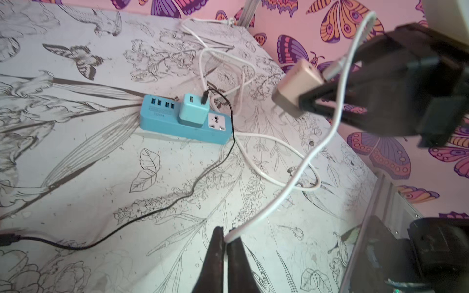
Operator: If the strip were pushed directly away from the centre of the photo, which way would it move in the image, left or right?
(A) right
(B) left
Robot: (B) left
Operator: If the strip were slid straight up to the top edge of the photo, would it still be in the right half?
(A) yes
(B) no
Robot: (B) no
